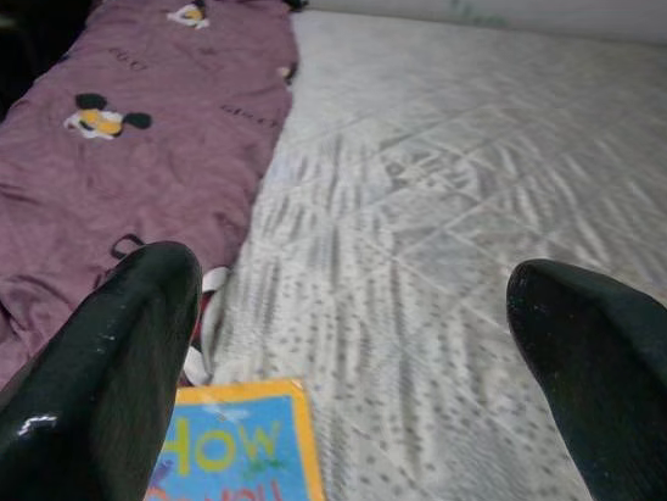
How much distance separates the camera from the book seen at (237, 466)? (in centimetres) Around 37.3 cm
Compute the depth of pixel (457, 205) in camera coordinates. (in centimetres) Around 69.1 cm
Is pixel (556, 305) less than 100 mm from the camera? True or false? True
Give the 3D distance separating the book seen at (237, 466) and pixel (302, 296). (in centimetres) Around 19.7 cm
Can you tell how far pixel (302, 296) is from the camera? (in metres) Around 0.531 m
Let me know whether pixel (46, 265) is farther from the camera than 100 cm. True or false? False
